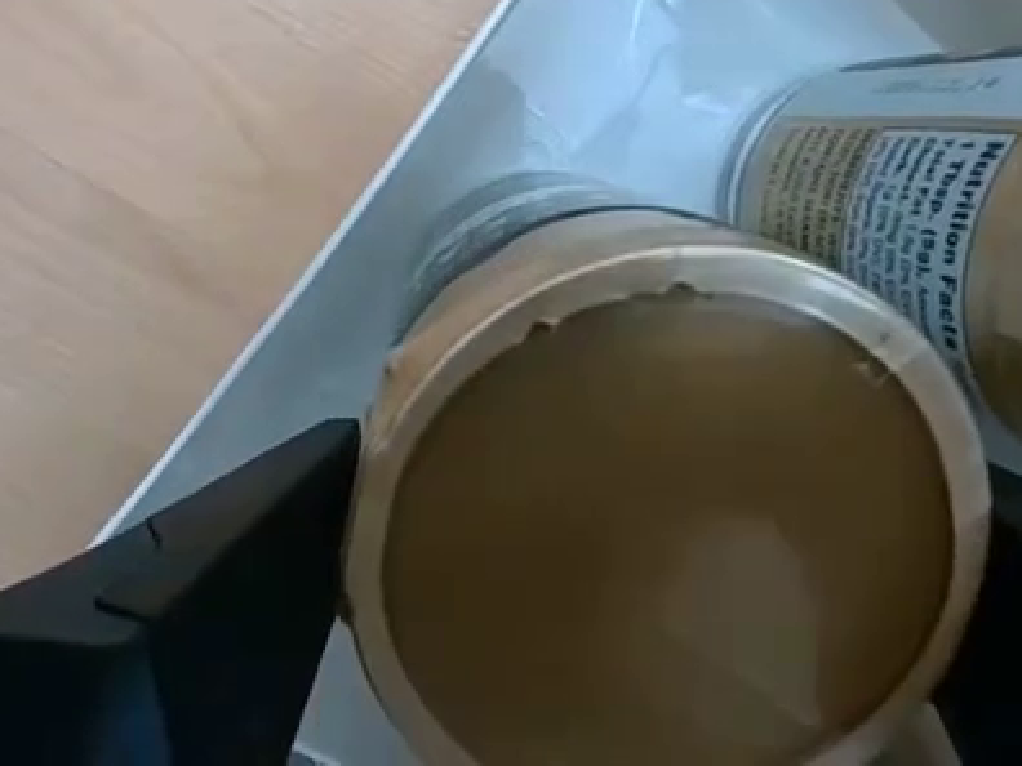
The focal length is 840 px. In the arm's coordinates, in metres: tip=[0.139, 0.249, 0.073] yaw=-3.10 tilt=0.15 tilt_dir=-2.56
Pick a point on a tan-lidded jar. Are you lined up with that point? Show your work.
Tan-lidded jar: at (669, 519)
Spot straight below the gripper: (613, 445)
Offset right in the image ~ -0.002 m
Offset up in the image ~ 0.007 m (measured parallel to the ground, though from here the point appears below the landing spot)
Image right, in the arm's axes = (cos(yaw), sin(yaw)) = (cos(-3.10), sin(-3.10)) = (-0.999, -0.042)
Image up, in the arm's axes = (-sin(yaw), cos(yaw)) = (0.042, -0.999)
Move = offset right * image right + offset up * image up = -0.002 * (-0.999, -0.042) + 0.007 * (0.042, -0.999) = (0.002, -0.007) m
New position = tip + move = (0.139, 0.249) + (0.002, -0.007) = (0.141, 0.242) m
Distance to move = sqrt(0.002**2 + (-0.007)**2) = 0.007 m
Lined up (within 0.02 m)? 0.007 < 0.02, so yes
